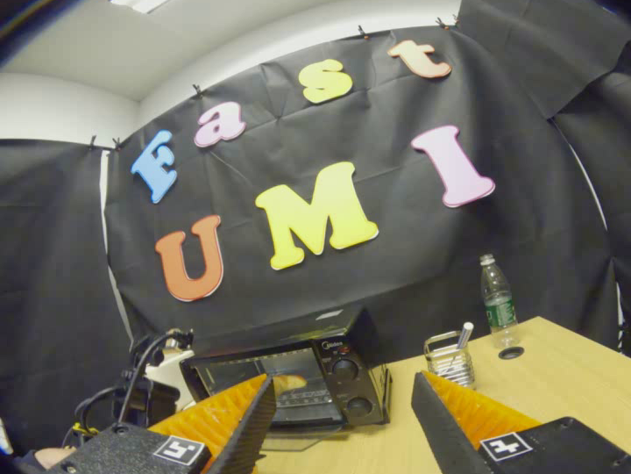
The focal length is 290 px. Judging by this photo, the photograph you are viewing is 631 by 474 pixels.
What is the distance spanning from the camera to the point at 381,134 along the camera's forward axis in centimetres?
85.1

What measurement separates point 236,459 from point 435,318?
72.7 centimetres

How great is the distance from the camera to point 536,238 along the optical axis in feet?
2.04

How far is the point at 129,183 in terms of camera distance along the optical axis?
3.379 ft

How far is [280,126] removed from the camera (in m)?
0.98

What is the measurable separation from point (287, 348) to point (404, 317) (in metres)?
0.45

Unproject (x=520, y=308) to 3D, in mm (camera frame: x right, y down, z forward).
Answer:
(568, 210, 607)

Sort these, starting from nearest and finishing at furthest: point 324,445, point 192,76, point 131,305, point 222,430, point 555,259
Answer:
point 222,430
point 324,445
point 555,259
point 131,305
point 192,76

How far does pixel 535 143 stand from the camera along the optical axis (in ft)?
2.15

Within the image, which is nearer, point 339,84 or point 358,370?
point 358,370

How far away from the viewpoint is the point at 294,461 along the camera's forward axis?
0.923 ft

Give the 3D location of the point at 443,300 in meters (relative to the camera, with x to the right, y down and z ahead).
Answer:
(0.343, 0.189, 0.683)

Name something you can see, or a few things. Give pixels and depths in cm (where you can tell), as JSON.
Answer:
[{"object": "distant oven", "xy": [350, 377], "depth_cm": 32.9}, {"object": "wooden table", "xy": [564, 393]}, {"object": "water bottle", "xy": [499, 301]}]

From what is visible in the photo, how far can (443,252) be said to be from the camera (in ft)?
2.32

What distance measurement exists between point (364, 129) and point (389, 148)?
130 mm

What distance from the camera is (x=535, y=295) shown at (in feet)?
1.96

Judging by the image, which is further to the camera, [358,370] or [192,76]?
[192,76]

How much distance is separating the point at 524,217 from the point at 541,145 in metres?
0.31
